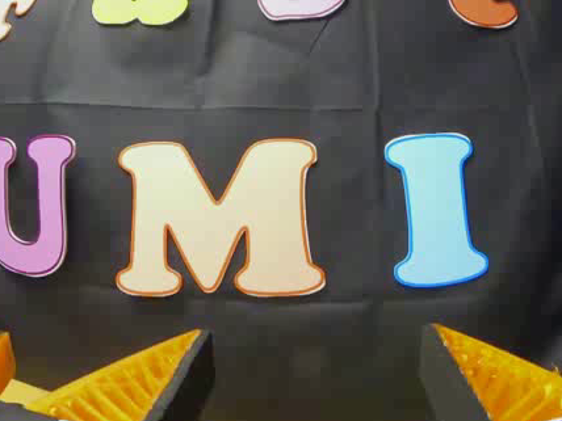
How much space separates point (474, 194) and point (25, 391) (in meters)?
1.08

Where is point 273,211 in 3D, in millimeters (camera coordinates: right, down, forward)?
(-13, 3, 755)

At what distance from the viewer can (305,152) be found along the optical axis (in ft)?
2.51

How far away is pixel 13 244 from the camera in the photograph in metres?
0.74

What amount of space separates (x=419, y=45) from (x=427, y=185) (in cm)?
33.6

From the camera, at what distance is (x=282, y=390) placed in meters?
0.73

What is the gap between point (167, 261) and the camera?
74.3 cm

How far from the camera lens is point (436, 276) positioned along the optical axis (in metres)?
0.72

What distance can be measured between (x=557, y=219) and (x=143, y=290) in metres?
0.81

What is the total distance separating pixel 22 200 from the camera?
756 millimetres

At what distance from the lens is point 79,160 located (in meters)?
0.76

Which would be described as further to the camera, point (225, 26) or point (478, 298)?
point (225, 26)

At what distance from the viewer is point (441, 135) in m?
0.75

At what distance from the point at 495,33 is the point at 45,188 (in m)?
1.01

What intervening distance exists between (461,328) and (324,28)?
0.73 meters

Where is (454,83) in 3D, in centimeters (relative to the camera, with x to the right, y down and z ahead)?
(35.0, -28.4, 75.6)

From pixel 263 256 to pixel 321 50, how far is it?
0.47m

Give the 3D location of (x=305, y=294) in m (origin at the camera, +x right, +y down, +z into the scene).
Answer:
(0.041, 0.171, 0.737)

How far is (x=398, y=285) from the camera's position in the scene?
72.8 cm
